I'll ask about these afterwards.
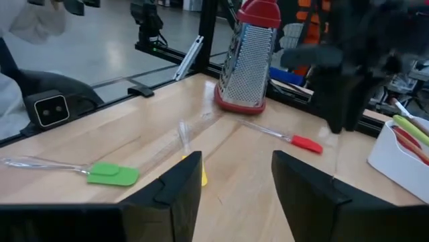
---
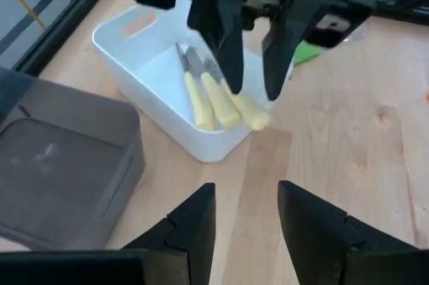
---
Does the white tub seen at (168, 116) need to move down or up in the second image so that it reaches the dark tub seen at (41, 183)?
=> Down
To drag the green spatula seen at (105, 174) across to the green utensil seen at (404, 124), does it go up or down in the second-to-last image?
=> Up
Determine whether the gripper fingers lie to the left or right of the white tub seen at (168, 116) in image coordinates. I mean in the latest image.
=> Right
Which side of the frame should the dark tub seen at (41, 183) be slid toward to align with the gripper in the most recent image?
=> Right
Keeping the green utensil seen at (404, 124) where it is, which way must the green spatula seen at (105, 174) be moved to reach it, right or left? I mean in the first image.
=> Right
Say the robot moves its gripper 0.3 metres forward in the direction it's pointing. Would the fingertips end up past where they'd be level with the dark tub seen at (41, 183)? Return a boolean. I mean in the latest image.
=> True
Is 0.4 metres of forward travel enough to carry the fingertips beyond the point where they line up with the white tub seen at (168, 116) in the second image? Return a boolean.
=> True
